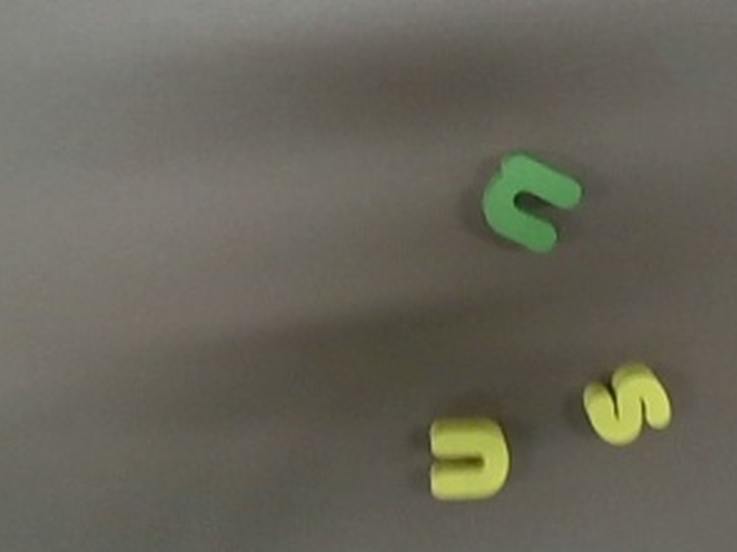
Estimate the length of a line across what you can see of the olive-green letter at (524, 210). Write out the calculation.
True size ≈ 2.4 cm
Edges: (508, 240), (548, 167)
Size in pixels = √((548 − 508)² + (240 − 167)²) = 83 px
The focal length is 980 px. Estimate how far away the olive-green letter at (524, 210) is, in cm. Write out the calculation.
Distance from the camera = focal length × true size / size in pixels = 980 × 2.4 / 83 = 28.3 cm
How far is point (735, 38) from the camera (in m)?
0.271
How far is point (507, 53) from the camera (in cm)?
27.0
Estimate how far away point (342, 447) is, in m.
0.304
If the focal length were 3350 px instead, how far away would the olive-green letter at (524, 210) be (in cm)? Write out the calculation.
Distance from the camera = focal length × true size / size in pixels = 3350 × 2.4 / 83 = 96.9 cm
